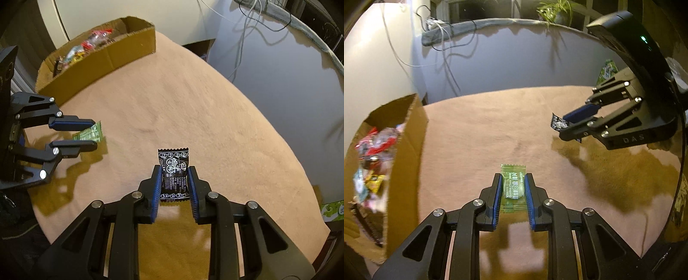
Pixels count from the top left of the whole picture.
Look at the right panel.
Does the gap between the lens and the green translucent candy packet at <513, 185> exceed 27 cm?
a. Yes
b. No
b
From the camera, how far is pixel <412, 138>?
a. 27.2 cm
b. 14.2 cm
b
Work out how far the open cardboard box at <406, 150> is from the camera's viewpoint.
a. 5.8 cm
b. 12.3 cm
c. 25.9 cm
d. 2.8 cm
b
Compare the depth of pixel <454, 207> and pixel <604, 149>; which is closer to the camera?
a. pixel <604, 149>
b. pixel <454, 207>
b
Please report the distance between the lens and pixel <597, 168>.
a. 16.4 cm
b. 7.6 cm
a
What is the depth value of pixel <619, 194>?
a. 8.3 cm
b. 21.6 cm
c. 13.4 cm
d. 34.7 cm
c
